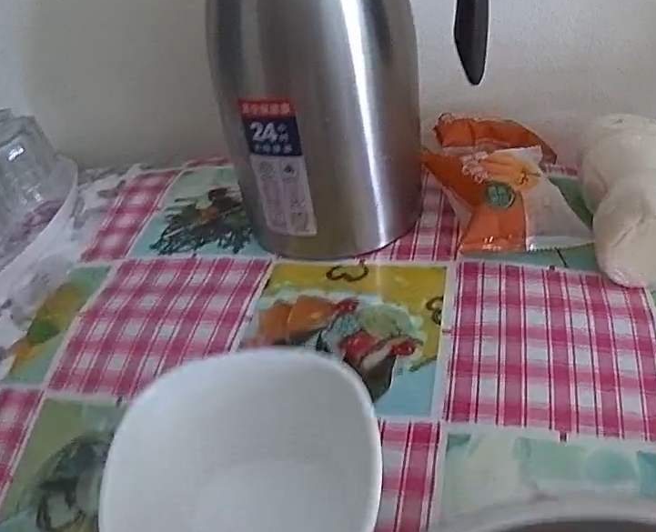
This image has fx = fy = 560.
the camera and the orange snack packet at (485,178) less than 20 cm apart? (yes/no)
no
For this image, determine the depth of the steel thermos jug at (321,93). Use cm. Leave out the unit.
30.3
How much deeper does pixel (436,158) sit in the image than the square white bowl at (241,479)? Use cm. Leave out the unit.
13.7
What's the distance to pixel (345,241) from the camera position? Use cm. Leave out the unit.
36.3
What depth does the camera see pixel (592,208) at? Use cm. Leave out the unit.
34.7
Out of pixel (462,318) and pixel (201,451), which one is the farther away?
pixel (462,318)
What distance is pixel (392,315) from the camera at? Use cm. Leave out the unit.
32.3
